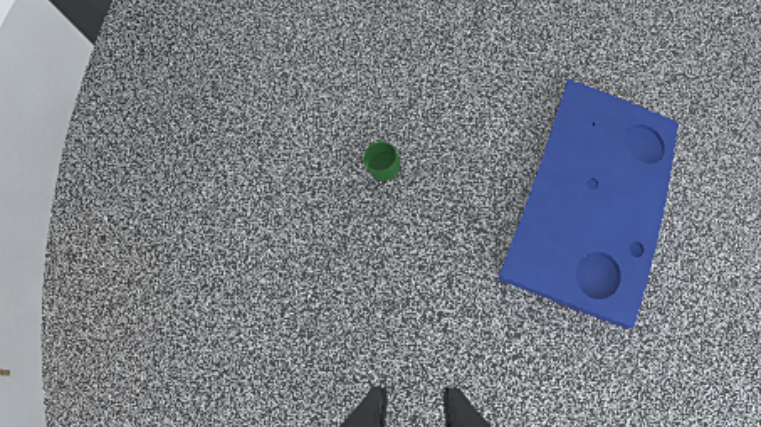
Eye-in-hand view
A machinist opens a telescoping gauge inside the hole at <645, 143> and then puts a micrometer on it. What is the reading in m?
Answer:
0.044
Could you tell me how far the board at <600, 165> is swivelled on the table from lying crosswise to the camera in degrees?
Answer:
65
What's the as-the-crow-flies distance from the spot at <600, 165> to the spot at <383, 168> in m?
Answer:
0.206
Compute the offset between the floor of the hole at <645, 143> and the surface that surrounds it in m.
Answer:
0.006
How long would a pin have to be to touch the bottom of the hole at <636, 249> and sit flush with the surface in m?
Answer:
0.005
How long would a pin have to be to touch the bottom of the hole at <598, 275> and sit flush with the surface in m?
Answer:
0.009
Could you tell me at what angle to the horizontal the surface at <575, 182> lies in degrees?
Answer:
0
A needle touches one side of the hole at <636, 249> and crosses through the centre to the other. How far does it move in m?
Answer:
0.015
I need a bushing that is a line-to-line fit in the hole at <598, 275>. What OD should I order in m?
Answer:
0.041
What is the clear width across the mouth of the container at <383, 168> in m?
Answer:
0.030
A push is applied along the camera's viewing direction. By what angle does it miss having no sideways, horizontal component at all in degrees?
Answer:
23
